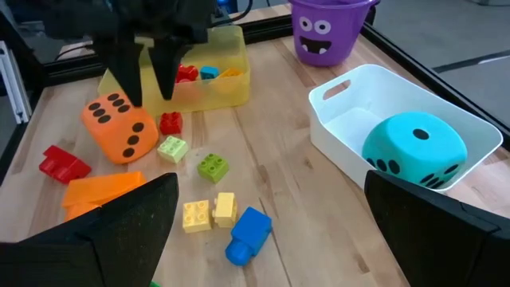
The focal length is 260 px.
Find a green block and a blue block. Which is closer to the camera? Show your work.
Green block: pixel (213, 167), depth ≈ 35.9 cm
Blue block: pixel (252, 229), depth ≈ 28.5 cm
Comparison: 28.5 < 35.9
Answer: blue block
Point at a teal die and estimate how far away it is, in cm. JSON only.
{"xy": [415, 148], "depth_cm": 27.6}
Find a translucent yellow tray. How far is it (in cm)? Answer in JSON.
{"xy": [201, 95], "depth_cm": 44.0}
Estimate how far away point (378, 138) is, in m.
0.31
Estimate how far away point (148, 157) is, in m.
0.40
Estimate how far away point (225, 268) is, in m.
0.29
